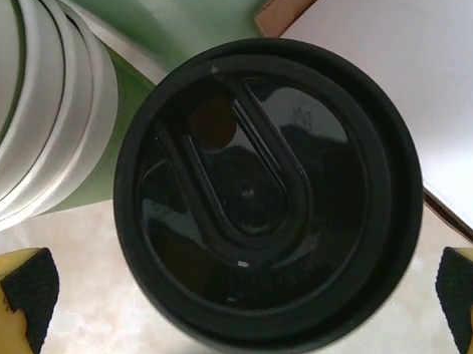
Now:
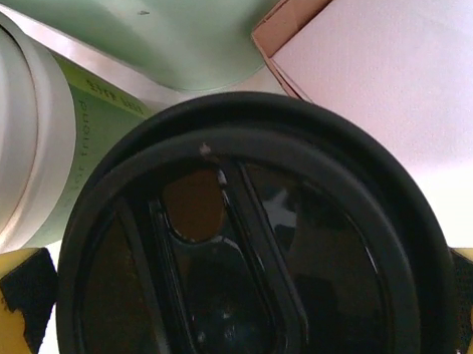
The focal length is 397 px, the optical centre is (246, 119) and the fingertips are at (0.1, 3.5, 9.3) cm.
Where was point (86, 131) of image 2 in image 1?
[125, 96]
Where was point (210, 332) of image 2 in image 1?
[239, 210]
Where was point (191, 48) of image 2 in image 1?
[205, 33]
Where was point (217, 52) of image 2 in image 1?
[225, 36]
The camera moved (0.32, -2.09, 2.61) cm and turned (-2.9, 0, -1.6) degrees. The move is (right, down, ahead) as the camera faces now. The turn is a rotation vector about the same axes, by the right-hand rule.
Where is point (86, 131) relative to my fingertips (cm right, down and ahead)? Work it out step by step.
Same point in image 1: (125, 96)
Lens distortion: small
Without the rotation = (125, 96) rotated by (2.9, 0, 1.6) degrees = (125, 72)
Disparity in y = 72 - 131 = -59 px
Pixels from centre = 72 - 119 = -47 px
Depth = (focal length · move down - pixels from centre · move ahead) / disparity = (397 · (-2.09) - (-47) · 2.61) / (-59) = (-829.73 - (-122.67)) / (-59) = -707.06 / (-59) = 12.0 cm
Right of the camera = (x - centre x) · depth / focal length = (86 - 246) · 12.0 / 397 = -4.8 cm
Down from the camera = (y - centre y) · depth / focal length = (131 - 119) · 12.0 / 397 = 0.4 cm
From the fingertips = (right, down, depth) - fingertips = (-4.8, 0.4, 12.0) - (0.1, 3.5, 9.3) = (-4.9, -3.1, 2.7) cm
Would closing now pinch that exact spot? no
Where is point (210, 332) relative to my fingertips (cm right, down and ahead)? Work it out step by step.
Same point in image 1: (239, 210)
Lens distortion: small
Without the rotation = (239, 210) rotated by (2.9, 0, 1.6) degrees = (237, 189)
Disparity in y = 189 - 332 = -143 px
Pixels from centre = 189 - 119 = 70 px
Depth = (focal length · move down - pixels from centre · move ahead) / disparity = (397 · (-2.09) - 70 · 2.61) / (-143) = (-829.73 - 182.7) / (-143) = -1012.43 / (-143) = 7.1 cm
Right of the camera = (x - centre x) · depth / focal length = (210 - 246) · 7.1 / 397 = -0.6 cm
Down from the camera = (y - centre y) · depth / focal length = (332 - 119) · 7.1 / 397 = 3.8 cm
From the fingertips = (right, down, depth) - fingertips = (-0.6, 3.8, 7.1) - (0.1, 3.5, 9.3) = (-0.7, 0.3, -2.2) cm
Would closing now pinch that exact spot? yes
